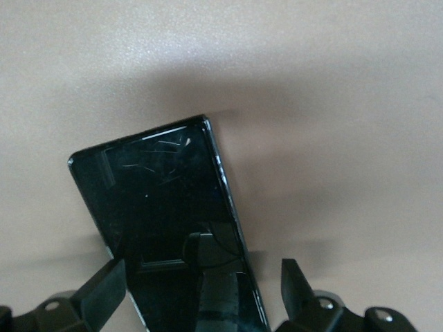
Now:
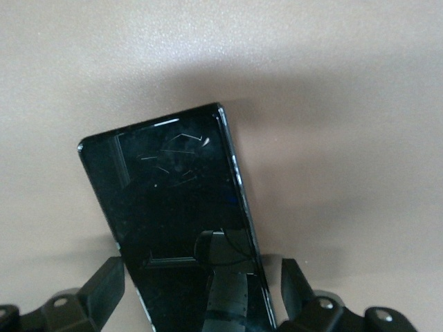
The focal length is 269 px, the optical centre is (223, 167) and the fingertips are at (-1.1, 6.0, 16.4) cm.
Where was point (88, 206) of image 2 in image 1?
[76, 210]
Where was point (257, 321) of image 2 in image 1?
[248, 319]
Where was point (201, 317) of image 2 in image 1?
[193, 318]
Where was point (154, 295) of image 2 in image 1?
[148, 299]
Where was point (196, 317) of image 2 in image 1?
[189, 318]
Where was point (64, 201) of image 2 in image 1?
[52, 207]
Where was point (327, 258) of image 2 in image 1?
[312, 249]
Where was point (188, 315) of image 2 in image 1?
[181, 317]
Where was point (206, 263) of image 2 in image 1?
[196, 265]
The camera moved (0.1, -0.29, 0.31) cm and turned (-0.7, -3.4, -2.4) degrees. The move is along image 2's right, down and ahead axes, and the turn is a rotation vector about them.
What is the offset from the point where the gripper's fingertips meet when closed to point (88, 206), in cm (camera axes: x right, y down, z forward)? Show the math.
In image 1: (76, 210)
Lens distortion: small
Without the rotation = (76, 210) rotated by (0.7, 3.4, 2.4) degrees = (95, 200)
Parallax in x = 95 - 88 = 7 px, too small to triangulate
Depth: about 14.7 cm
Right of the camera = (x - centre x) * depth / focal length = (88 - 223) * 14.7 / 269 = -7.4 cm
Down from the camera = (y - centre y) * depth / focal length = (206 - 167) * 14.7 / 269 = 2.1 cm
From the fingertips = (right, down, depth) - fingertips = (-7.4, 2.1, 14.7) - (-1.1, 6.0, 16.4) = (-6.3, -3.9, -1.7) cm
Is that point where the fingertips would close? no
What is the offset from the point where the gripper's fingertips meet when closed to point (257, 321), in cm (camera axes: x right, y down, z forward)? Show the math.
In image 1: (248, 319)
Lens distortion: small
Without the rotation = (248, 319) rotated by (0.7, 3.4, 2.4) degrees = (258, 317)
Parallax in y = 317 - 321 = -4 px, too small to triangulate
Depth: about 14.5 cm
Right of the camera: about 1.8 cm
Down from the camera: about 8.5 cm
From the fingertips = (right, down, depth) - fingertips = (1.8, 8.5, 14.5) - (-1.1, 6.0, 16.4) = (2.9, 2.5, -1.9) cm
Is that point where the fingertips would close? no
